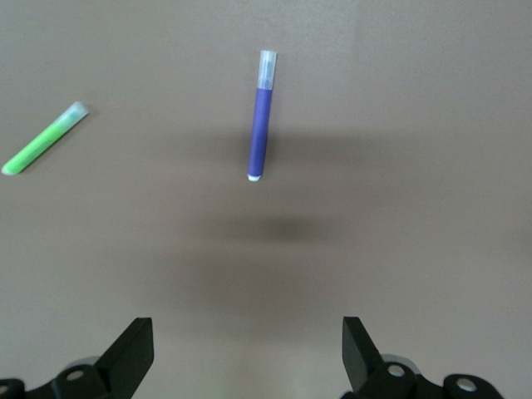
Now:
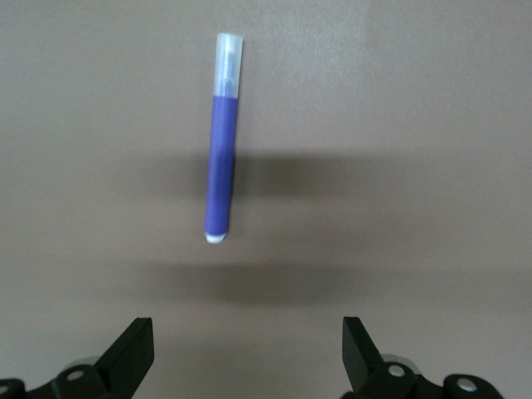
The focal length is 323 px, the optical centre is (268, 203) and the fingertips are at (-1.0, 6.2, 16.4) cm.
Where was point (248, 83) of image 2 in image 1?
[278, 79]
